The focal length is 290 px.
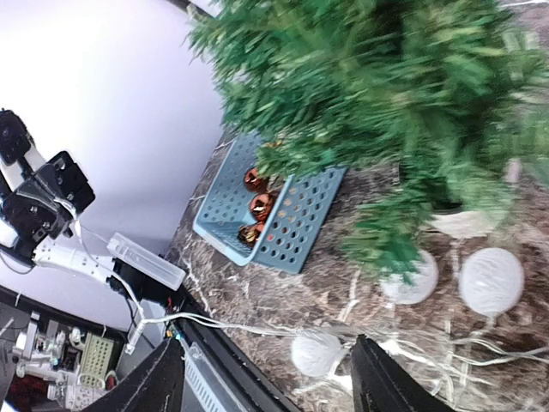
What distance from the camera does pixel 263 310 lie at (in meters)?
0.389

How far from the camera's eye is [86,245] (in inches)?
27.83

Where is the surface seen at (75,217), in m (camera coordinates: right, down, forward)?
(-0.162, 0.009, 0.213)

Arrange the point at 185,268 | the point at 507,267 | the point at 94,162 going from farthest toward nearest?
the point at 94,162, the point at 185,268, the point at 507,267

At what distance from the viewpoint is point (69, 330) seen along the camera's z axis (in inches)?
39.61

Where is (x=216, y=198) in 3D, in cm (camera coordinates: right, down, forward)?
(-8.6, -1.4, 49.8)

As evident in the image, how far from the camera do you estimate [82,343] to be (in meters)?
1.020

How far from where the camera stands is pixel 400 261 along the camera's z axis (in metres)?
0.116

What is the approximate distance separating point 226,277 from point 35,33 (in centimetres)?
84.2

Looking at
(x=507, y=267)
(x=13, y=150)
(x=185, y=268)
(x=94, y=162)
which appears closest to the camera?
(x=507, y=267)

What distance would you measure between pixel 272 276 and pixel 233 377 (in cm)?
16.1

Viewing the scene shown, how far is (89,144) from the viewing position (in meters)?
0.688

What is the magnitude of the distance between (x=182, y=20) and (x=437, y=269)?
0.948 metres

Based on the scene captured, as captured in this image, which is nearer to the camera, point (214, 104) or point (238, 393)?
point (238, 393)

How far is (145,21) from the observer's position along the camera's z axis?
717 millimetres

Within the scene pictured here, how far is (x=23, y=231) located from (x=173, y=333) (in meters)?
0.411

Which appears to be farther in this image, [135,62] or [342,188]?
[135,62]

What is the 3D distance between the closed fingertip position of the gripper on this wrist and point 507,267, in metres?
0.189

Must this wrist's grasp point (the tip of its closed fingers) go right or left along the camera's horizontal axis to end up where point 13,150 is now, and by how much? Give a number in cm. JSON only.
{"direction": "left", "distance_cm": 25.2}

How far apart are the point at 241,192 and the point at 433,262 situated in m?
0.351

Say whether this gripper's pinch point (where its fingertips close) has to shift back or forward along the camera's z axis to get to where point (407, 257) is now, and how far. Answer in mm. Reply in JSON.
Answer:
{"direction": "forward", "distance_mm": 23}

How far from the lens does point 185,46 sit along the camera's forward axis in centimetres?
79.9

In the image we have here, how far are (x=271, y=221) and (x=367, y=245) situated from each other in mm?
200

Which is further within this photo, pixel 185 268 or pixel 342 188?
pixel 185 268

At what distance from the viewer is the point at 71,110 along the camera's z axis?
2.122 ft

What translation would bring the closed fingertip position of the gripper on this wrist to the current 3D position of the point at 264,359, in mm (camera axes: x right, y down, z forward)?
(-3, 145, 252)

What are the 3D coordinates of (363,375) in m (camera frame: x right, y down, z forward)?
(0.033, 0.058, 0.086)
